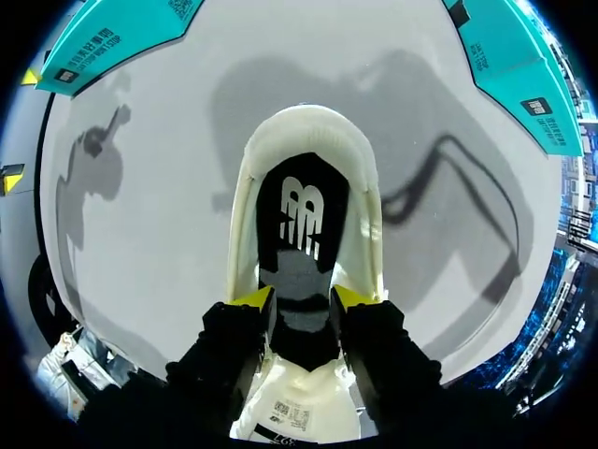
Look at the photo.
<question>Guess how far the spot at pixel (277, 87) is from the lens. Answer in a sentence.</question>
<answer>The spot at pixel (277, 87) has a depth from the camera of 15.9 centimeters.</answer>
<question>How far away from the viewer does the spot at pixel (398, 276) sit? Answer in a sentence.</question>
<answer>The camera is separated from the spot at pixel (398, 276) by 19.3 centimeters.</answer>
<question>Range to the spot at pixel (450, 97)? Answer in a sentence.</question>
<answer>The distance between the lens and the spot at pixel (450, 97) is 15.8 centimeters.</answer>
<question>Depth check: which is nearer the camera, the spot at pixel (440, 334) or the spot at pixel (360, 49)? Answer in a sentence.</question>
<answer>In the comparison between the spot at pixel (440, 334) and the spot at pixel (360, 49), the closer to the camera is the spot at pixel (360, 49).</answer>
<question>Guess how far the spot at pixel (190, 178) is from the lens. Answer in a sentence.</question>
<answer>The spot at pixel (190, 178) lies at roughly 17.2 centimeters from the camera.</answer>
